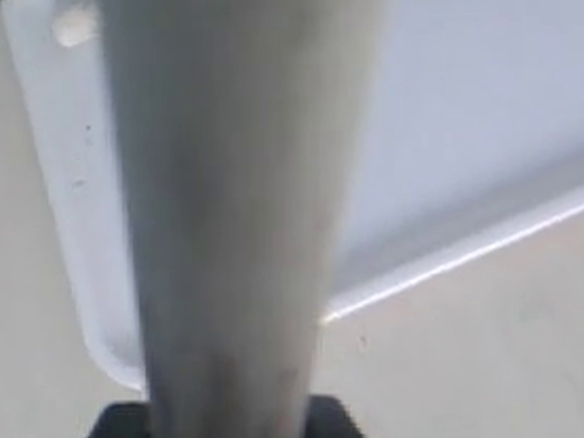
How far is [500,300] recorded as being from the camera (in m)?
0.305

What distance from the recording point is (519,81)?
322mm

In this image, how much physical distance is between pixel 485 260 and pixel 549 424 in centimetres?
4.9

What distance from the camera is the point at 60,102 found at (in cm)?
38.3

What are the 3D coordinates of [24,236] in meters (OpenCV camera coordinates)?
(-0.098, 0.007, 0.373)

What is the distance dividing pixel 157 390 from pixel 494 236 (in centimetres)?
22.5

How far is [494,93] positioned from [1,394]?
0.193 meters

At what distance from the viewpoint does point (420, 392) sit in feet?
1.001

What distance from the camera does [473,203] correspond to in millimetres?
315

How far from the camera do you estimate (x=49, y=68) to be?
38.9 centimetres

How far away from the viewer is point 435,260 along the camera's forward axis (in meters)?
0.307

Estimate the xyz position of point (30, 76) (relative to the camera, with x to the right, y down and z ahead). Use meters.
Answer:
(-0.100, -0.055, 0.390)

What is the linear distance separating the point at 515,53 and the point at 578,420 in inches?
4.37

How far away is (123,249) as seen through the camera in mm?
356

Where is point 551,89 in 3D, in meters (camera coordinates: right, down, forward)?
(0.077, -0.039, 0.318)

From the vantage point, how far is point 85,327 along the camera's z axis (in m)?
0.343

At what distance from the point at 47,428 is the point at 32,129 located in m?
0.111

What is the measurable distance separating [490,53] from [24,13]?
0.184m
